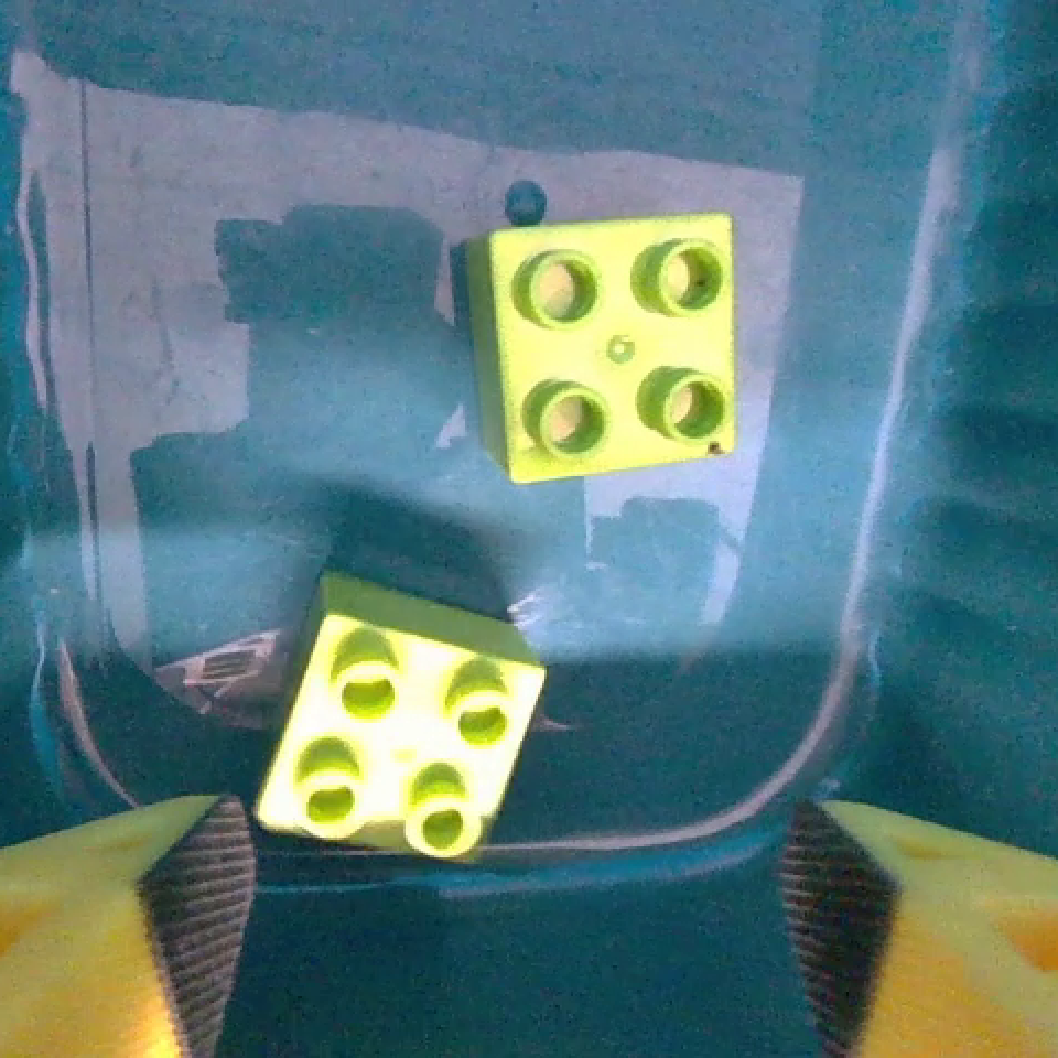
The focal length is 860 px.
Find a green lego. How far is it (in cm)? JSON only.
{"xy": [605, 318], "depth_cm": 11.0}
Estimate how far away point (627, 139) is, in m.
0.123
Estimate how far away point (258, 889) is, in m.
0.138
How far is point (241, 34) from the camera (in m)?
0.111
